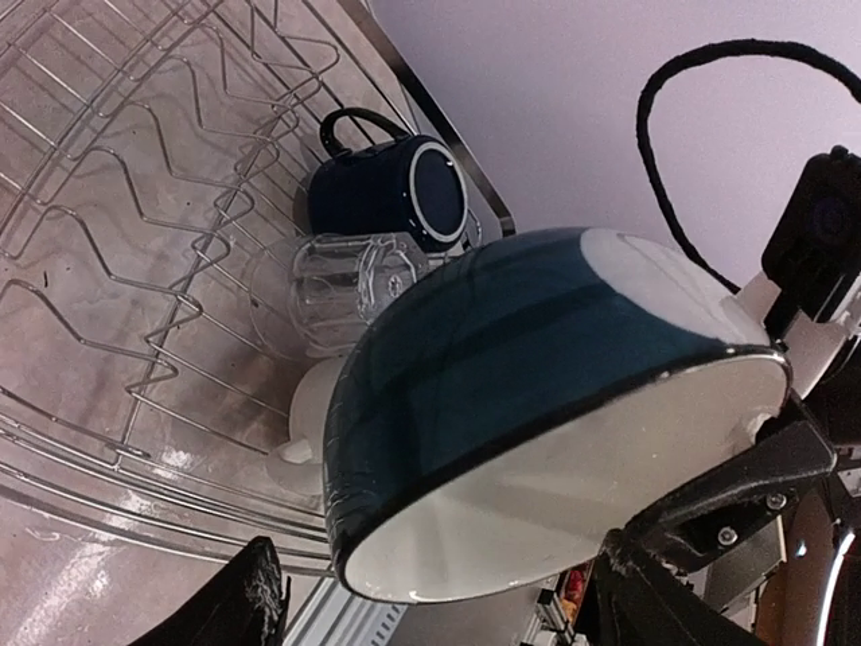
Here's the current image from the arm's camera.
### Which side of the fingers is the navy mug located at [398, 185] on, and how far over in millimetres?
left 21 millimetres

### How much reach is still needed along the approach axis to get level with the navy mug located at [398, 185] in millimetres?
233 millimetres

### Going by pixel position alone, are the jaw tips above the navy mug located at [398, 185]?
no

